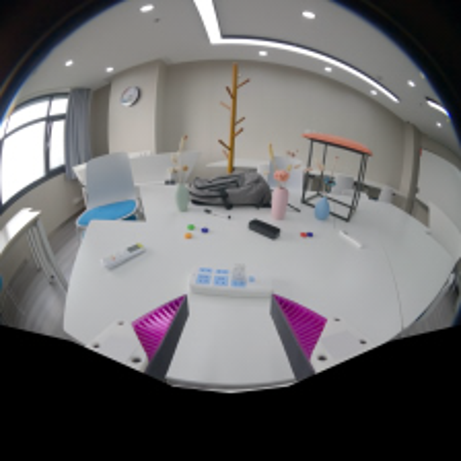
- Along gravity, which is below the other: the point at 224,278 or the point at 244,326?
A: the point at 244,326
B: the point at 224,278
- A
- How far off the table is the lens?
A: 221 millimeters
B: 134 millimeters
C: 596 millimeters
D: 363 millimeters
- D
